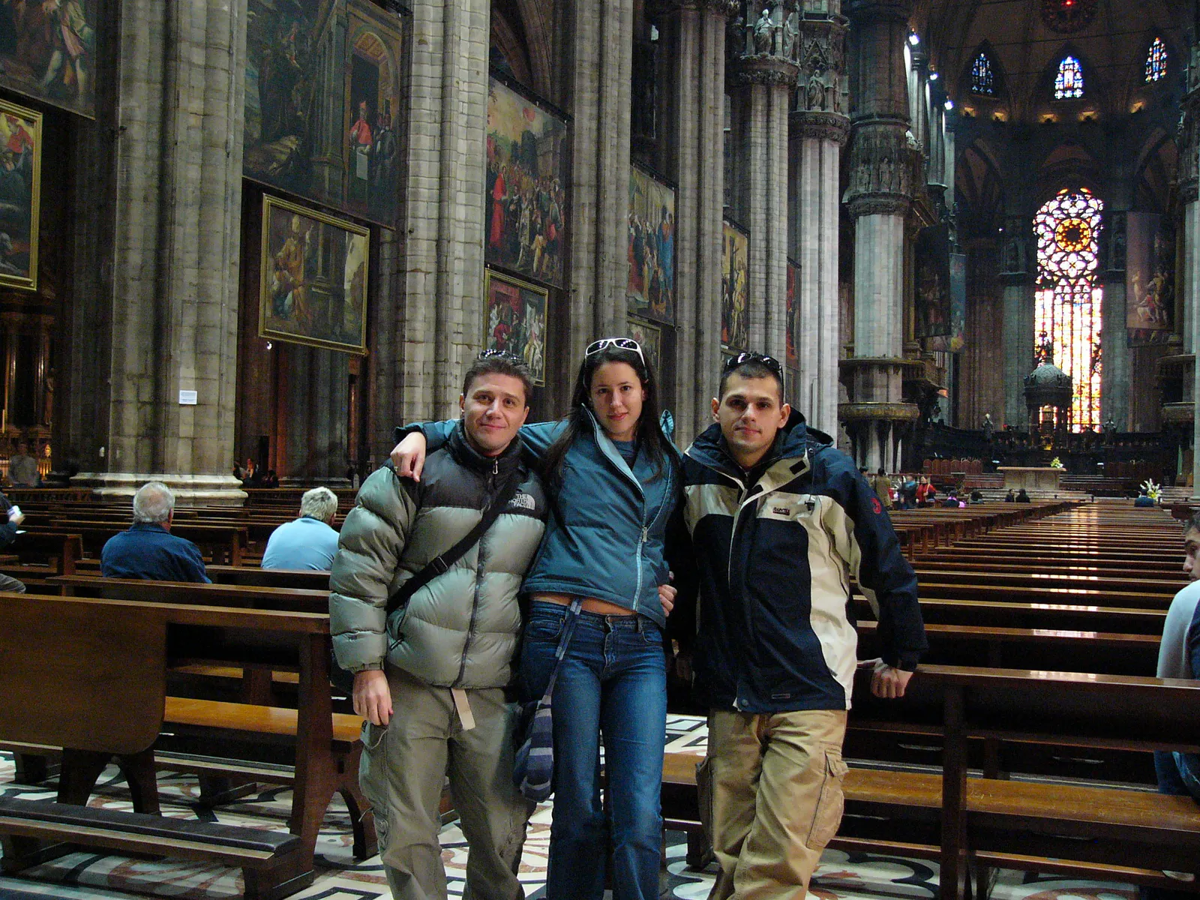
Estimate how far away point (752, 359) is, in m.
3.343
